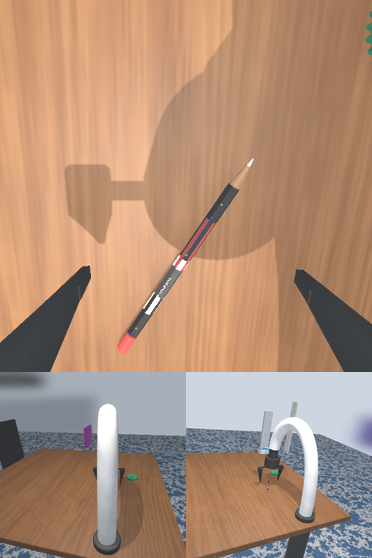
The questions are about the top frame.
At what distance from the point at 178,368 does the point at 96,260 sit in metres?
0.10

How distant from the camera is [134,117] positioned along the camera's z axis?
152mm

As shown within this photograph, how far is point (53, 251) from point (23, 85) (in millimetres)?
94

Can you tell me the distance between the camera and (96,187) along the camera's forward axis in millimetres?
161

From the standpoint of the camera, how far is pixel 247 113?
0.508 ft

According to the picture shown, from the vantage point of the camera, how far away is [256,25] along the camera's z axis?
144 mm

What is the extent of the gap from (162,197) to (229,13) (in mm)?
101

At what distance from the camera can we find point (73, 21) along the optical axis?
0.14 meters

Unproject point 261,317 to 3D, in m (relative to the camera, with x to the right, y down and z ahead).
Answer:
(0.050, 0.087, 0.191)

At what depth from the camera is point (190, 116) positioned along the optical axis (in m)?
0.15

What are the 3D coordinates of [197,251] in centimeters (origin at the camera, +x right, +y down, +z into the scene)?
(0.7, 4.0, 17.5)

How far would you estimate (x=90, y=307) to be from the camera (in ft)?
0.59

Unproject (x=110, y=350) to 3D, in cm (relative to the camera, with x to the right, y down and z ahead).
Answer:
(-5.1, 11.1, 19.1)

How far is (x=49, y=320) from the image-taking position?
4.07 inches

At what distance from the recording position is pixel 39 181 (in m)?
0.16
